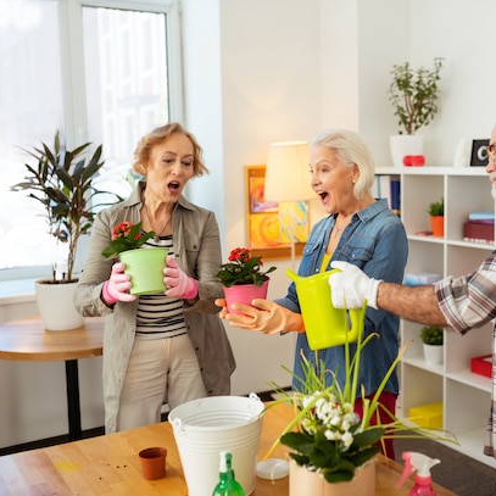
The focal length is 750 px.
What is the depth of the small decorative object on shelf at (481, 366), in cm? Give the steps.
Opposite edges: (489, 354), (488, 378)
Actual size ≈ 11.9 cm
Apparent size = √((489 − 488)² + (378 − 354)²) = 24 px
Distance from the camera = focal length × actual size / apparent size = 750 × 11.9 / 24 = 371.9 cm
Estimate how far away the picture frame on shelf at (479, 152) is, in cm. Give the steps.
Opposite edges: (480, 138), (478, 166)
Actual size ≈ 13.5 cm
Apparent size = √((480 − 478)² + (166 − 138)²) = 28 px
Distance from the camera = focal length × actual size / apparent size = 750 × 13.5 / 28 = 361.6 cm
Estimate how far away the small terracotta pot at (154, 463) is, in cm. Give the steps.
Opposite edges: (152, 446), (152, 481)
Actual size ≈ 7.8 cm
Apparent size = 481 − 446 = 35 px
Distance from the camera = focal length × actual size / apparent size = 750 × 7.8 / 35 = 167.1 cm
